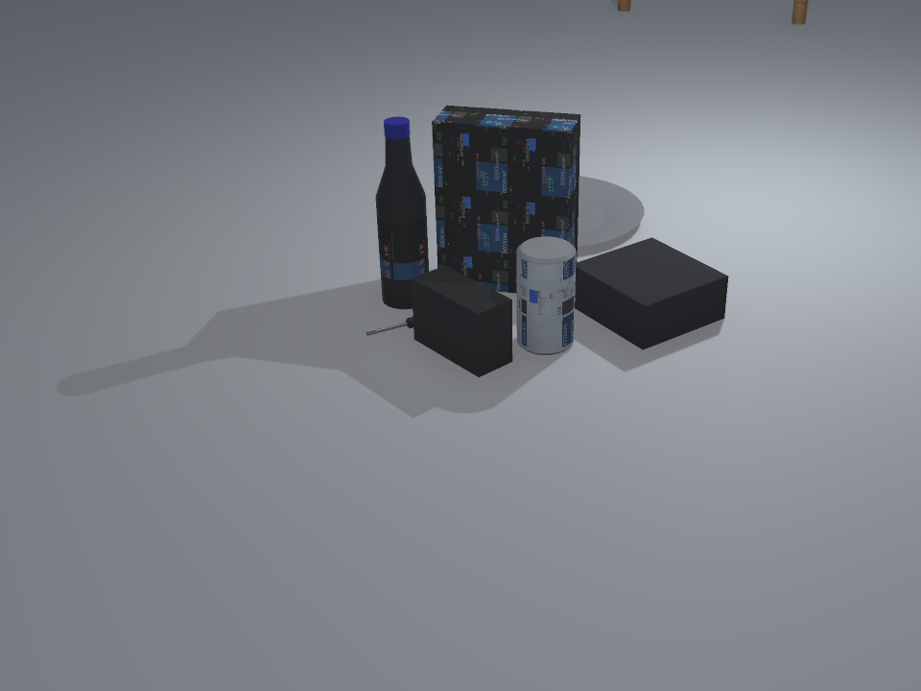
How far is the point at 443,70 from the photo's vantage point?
2324 mm

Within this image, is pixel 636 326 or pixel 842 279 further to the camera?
pixel 842 279

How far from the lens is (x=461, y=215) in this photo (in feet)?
4.84

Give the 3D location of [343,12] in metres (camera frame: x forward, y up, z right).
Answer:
(2.721, 0.752, -0.264)

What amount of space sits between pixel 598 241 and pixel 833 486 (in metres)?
0.56

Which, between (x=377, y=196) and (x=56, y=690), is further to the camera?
(x=377, y=196)

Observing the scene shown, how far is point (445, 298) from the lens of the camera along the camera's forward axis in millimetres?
1331

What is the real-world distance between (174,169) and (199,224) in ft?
0.76

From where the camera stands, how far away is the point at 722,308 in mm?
1427

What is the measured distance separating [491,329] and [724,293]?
29.8 centimetres

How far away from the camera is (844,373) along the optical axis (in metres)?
1.32

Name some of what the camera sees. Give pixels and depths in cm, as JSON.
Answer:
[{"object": "box", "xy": [649, 292], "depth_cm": 137.7}]

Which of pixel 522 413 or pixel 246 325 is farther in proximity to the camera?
pixel 246 325

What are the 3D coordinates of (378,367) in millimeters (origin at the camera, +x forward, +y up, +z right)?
(1361, -24, -93)

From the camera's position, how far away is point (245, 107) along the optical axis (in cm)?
216.1

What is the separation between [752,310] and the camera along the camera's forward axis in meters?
1.45

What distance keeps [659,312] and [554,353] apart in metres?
0.13

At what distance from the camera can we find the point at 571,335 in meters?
1.38
